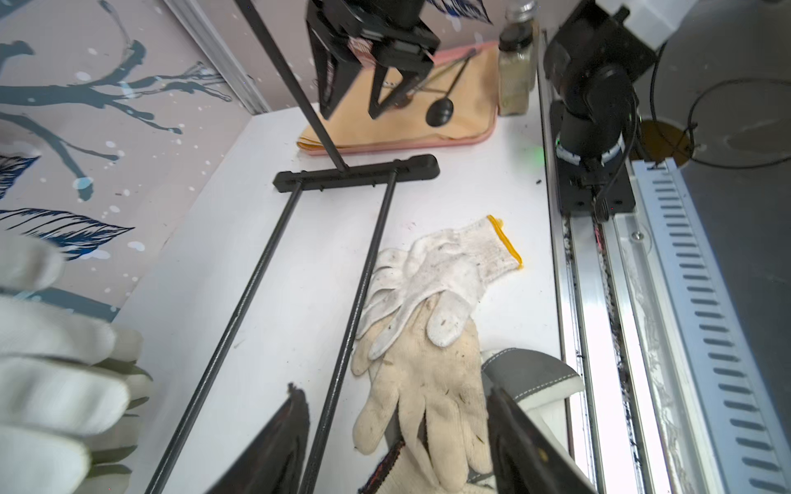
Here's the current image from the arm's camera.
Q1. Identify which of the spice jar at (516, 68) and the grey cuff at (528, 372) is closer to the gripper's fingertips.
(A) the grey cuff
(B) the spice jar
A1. (A) the grey cuff

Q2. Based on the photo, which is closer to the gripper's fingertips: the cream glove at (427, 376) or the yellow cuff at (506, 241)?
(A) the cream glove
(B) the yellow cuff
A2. (A) the cream glove

